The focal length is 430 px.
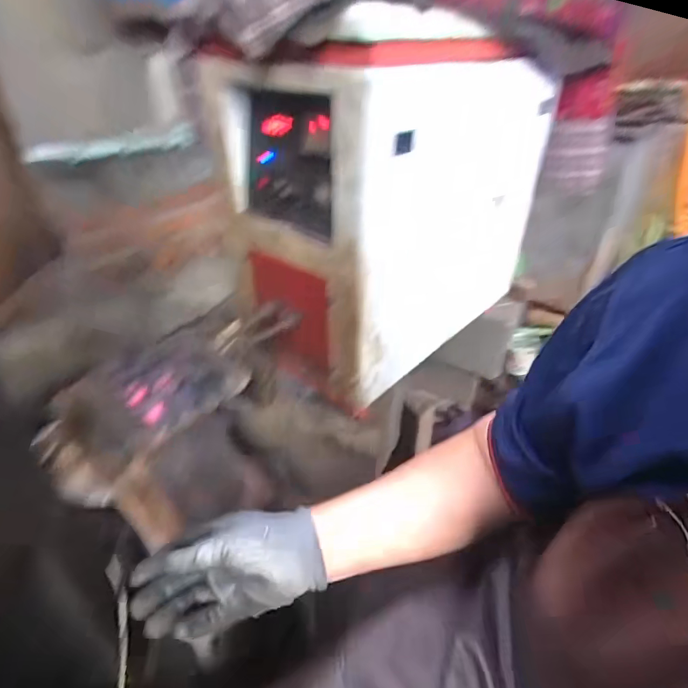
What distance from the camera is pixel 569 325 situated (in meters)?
0.297

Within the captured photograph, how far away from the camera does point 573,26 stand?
68.8cm

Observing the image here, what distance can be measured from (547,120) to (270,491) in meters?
0.830

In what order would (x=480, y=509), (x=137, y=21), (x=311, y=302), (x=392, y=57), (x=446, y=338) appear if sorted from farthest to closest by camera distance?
1. (x=137, y=21)
2. (x=446, y=338)
3. (x=311, y=302)
4. (x=392, y=57)
5. (x=480, y=509)

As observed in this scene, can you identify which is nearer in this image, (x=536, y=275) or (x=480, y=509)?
(x=480, y=509)

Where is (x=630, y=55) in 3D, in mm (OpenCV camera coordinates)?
(557, -562, 821)

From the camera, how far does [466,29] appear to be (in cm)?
52.5

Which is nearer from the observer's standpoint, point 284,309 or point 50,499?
point 284,309

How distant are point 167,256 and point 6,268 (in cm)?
62.0

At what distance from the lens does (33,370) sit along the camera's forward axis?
1093mm

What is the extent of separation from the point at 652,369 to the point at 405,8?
0.408 meters

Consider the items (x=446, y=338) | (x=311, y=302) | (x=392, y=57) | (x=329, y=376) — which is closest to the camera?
(x=392, y=57)

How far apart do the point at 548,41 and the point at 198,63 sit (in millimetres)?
542

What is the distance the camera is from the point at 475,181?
0.752 metres

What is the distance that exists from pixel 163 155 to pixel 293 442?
31.64 inches

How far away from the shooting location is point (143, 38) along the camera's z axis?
41.46 inches

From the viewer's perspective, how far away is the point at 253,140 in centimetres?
64.2

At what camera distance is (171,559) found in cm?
35.4

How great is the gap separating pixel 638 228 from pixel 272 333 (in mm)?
1814

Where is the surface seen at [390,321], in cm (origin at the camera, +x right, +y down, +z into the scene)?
(7.7, -3.7, 70.7)

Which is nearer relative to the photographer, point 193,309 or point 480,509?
point 480,509

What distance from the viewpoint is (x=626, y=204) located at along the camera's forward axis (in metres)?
1.645

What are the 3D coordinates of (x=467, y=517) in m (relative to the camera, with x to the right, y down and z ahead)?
(0.109, 0.154, 0.383)
